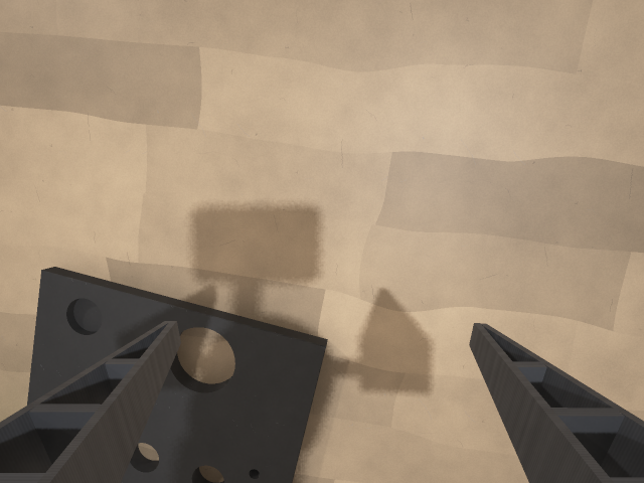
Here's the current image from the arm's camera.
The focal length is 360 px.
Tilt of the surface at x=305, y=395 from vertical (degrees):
90°
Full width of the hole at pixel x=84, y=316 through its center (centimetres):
2.4 cm
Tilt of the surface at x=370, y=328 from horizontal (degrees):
0°
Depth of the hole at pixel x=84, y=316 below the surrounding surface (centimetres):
0.6 cm
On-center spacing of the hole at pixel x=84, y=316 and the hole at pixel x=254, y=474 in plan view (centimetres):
14.5 cm
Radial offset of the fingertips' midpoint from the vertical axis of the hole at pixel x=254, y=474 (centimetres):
14.4 cm
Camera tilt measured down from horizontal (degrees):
80°
